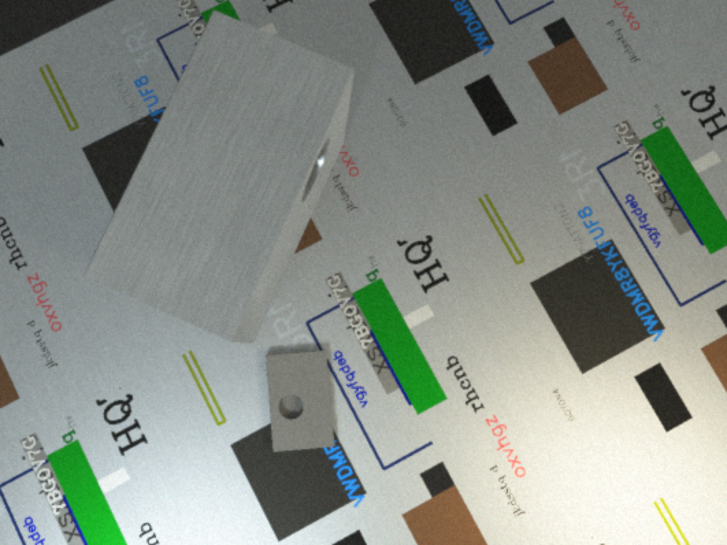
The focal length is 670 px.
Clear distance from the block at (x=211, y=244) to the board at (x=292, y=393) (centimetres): 1.1
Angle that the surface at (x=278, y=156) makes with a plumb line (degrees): 90
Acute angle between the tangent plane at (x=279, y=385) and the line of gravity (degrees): 90
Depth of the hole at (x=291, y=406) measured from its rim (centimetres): 0.7
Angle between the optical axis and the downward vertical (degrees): 8
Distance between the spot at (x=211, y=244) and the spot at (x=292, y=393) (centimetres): 14.4
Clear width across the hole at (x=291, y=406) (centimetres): 1.6
